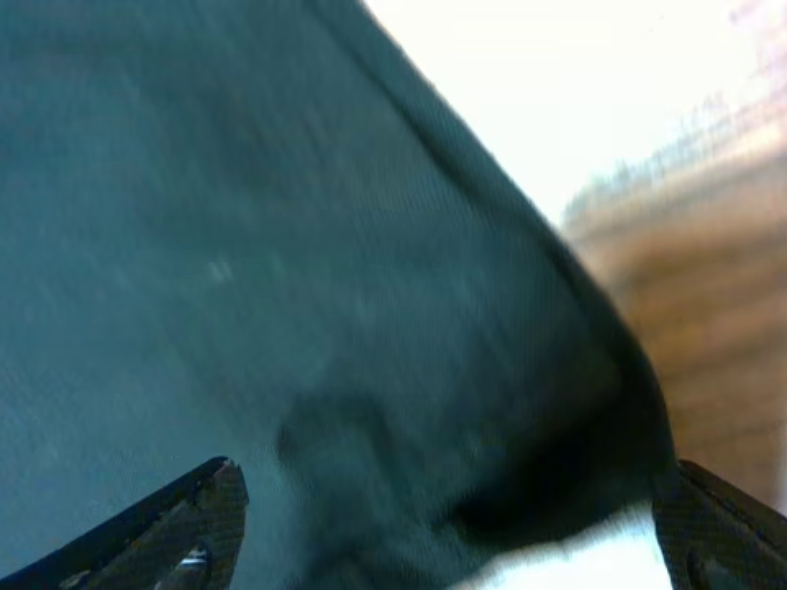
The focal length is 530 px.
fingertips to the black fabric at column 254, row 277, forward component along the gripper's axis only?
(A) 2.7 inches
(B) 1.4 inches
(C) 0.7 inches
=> B
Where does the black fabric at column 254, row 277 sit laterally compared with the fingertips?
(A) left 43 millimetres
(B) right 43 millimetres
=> A
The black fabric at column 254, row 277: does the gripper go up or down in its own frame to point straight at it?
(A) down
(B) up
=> B
